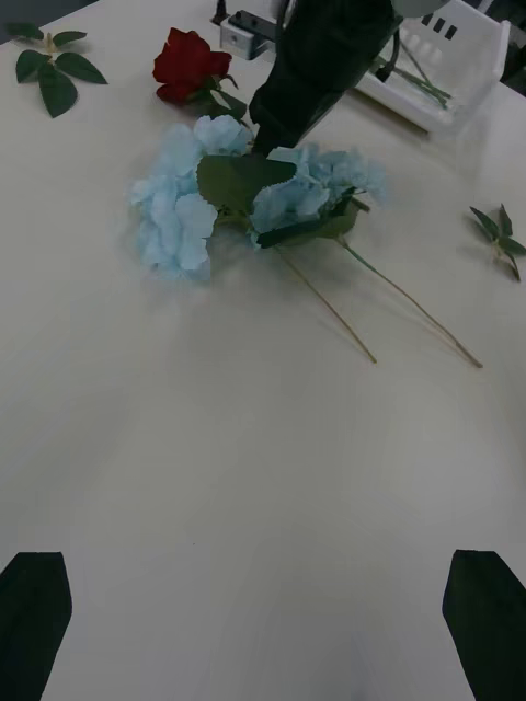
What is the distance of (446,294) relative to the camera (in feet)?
1.694

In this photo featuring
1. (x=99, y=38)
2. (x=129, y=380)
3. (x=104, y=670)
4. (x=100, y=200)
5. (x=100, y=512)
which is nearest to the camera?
(x=104, y=670)

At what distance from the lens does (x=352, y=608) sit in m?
0.308

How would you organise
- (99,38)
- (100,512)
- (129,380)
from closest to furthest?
(100,512), (129,380), (99,38)

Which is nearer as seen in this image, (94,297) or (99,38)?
(94,297)

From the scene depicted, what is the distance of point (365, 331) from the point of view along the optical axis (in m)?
0.444

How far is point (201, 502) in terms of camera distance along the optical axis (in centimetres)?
31.2

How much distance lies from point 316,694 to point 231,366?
0.789 feet

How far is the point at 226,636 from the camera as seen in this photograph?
0.276 m

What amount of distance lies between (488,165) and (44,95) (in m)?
0.669

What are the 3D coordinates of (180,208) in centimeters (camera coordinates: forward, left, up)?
(37.1, 6.9, 12.3)

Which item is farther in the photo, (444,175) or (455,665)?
(444,175)

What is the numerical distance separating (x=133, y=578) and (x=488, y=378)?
1.316 ft

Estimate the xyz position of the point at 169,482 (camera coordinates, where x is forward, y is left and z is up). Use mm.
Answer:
(312, 66, -96)

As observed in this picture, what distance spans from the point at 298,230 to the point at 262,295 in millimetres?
72

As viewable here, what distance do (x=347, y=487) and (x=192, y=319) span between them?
19.7 centimetres

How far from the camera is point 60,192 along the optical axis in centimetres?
41.0

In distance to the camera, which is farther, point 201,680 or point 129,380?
point 129,380

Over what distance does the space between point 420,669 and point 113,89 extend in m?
0.648

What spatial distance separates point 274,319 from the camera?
1.359 ft

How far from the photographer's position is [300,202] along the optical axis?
0.416 meters

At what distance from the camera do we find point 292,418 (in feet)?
1.208

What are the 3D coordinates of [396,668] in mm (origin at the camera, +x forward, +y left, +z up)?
(298, -95, -223)
